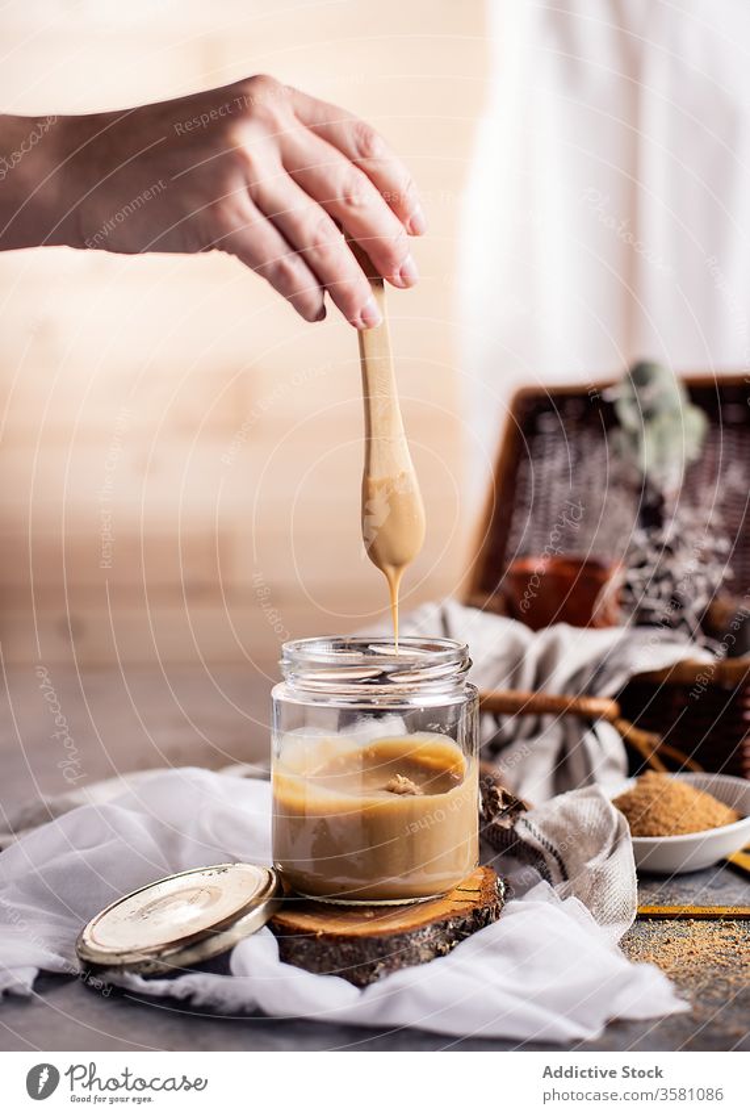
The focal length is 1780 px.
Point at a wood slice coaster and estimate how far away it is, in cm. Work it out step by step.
Position in the image: (385, 931)
Edges: (280, 949), (501, 907)
Size in pixels = sqrt((501 - 280)^2 + (949 - 907)^2) = 225 px
Real size ≈ 8.3 cm
Distance = focal length * real size / size in pixels = 1780 * 8.3 / 225 = 65.7 cm
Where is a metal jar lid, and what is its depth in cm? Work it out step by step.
Position in the image: (181, 919)
Edges: (79, 953), (279, 887)
Size in pixels = sqrt((279 - 79)^2 + (953 - 887)^2) = 211 px
Real size ≈ 7.8 cm
Distance = focal length * real size / size in pixels = 1780 * 7.8 / 211 = 65.8 cm
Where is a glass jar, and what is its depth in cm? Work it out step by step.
Position in the image: (375, 769)
Edges: (375, 640), (375, 901)
Size in pixels = 901 - 640 = 261 px
Real size ≈ 10.1 cm
Distance = focal length * real size / size in pixels = 1780 * 10.1 / 261 = 68.9 cm
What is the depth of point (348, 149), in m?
0.734
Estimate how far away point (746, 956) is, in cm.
68.9
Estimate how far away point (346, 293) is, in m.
0.711
